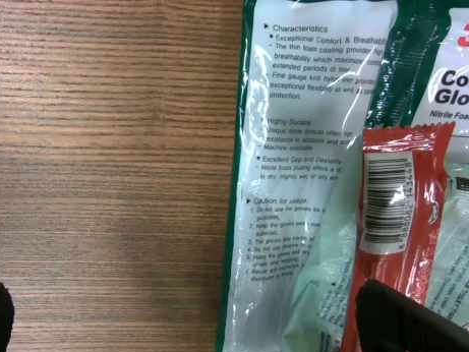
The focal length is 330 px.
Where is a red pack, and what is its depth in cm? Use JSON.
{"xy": [404, 173], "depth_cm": 9.8}
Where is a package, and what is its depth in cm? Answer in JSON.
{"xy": [313, 41], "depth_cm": 12.3}
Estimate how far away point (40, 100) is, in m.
0.14
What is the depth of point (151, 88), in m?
0.14
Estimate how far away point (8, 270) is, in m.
0.16
